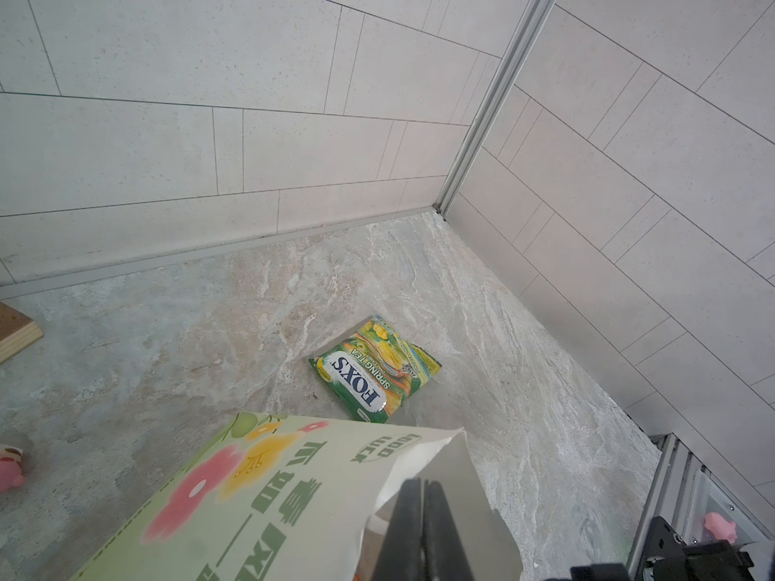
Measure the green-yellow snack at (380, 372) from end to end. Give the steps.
Actual size ≈ 11.7 cm
Edge pixels: (347, 338), (404, 398)
Size in the image = √((404 − 347)² + (398 − 338)²) = 83 px
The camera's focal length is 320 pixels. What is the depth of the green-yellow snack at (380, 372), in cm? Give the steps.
Distance = focal length × actual size ÷ size in the image = 320 × 11.7 ÷ 83 = 45.1 cm
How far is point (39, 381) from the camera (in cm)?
33.6
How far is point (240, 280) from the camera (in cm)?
50.1
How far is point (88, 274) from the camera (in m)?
0.422
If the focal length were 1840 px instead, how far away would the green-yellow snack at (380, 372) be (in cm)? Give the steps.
Distance = focal length × actual size ÷ size in the image = 1840 × 11.7 ÷ 83 = 259.4 cm
